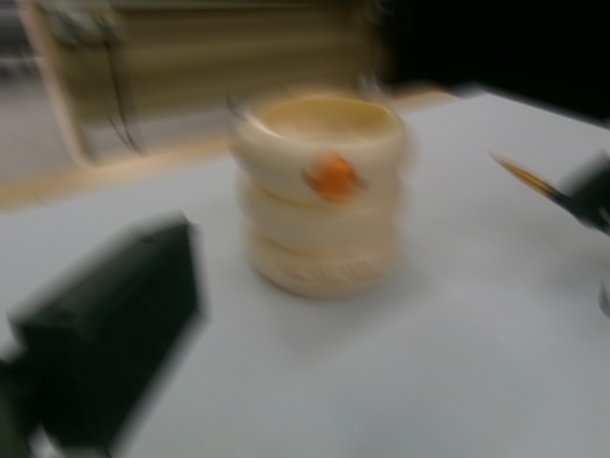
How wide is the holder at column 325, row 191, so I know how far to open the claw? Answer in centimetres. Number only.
9.6
